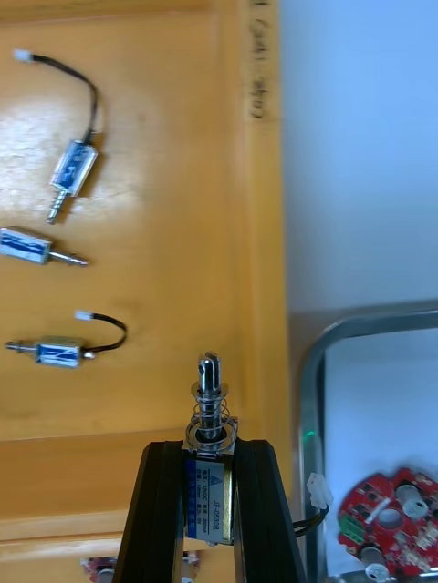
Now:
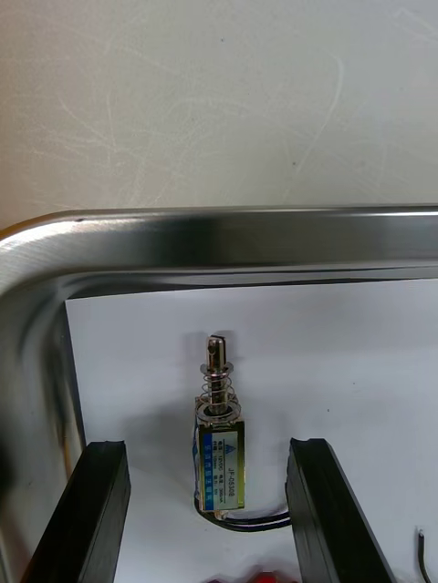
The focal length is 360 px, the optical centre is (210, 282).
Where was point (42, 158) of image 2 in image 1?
[315, 286]
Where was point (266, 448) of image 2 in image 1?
[404, 404]
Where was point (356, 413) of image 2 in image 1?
out of view
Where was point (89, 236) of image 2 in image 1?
[359, 323]
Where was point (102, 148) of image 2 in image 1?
[338, 281]
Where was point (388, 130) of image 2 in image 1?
out of view
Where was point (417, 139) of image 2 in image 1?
out of view
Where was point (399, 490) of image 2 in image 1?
out of view
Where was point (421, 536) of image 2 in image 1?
out of view
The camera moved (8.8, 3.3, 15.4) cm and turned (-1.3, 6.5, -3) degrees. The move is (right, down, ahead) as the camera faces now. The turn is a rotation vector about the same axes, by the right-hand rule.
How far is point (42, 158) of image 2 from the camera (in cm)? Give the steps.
Same point in image 1: (315, 286)
Lens distortion: small
Without the rotation = (315, 286) rotated by (1.3, -6.5, 3) degrees = (272, 282)
Disparity in x = 272 - 42 = 230 px
Pixels from centre = 272 - 210 = 62 px
Depth = (focal length * move right - pixels from centre * move ahead) / disparity = (360 * 8.8 - 62 * 15.4) / 230 = (3168 - 954.8) / 230 = 2213.2 / 230 = 9.6 cm
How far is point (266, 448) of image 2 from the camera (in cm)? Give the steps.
Same point in image 1: (404, 404)
Lens distortion: small
Without the rotation = (404, 404) rotated by (1.3, -6.5, 3) degrees = (347, 397)
Disparity in x = 347 - 266 = 81 px
Pixels from centre = 347 - 210 = 137 px
Depth = (focal length * move right - pixels from centre * move ahead) / disparity = (360 * 8.8 - 137 * 15.4) / 81 = (3168 - 2109.8) / 81 = 1058.2 / 81 = 13.1 cm
